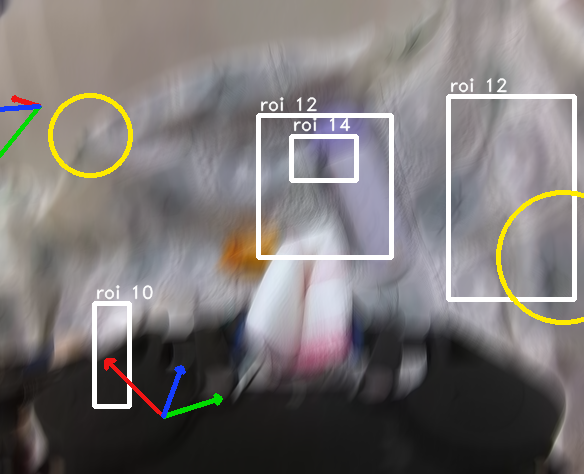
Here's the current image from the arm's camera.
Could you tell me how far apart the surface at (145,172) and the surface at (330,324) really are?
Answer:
It's about 12.4 inches.
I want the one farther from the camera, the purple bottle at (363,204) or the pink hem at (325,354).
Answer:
My answer is the purple bottle.
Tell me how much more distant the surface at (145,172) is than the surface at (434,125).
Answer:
About 1.9 inches.
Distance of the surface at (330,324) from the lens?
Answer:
I'd say 4.4 inches.
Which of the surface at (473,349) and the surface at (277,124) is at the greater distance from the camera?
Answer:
My answer is the surface at (277,124).
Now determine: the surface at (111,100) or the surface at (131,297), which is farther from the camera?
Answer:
Farther: the surface at (131,297)
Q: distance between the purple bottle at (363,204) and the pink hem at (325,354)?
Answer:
My estimate is 8.3 inches.
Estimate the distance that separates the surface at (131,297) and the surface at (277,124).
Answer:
Around 12.9 inches, point to point.
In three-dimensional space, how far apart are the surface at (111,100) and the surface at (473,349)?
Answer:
Best guess: 17.9 inches.
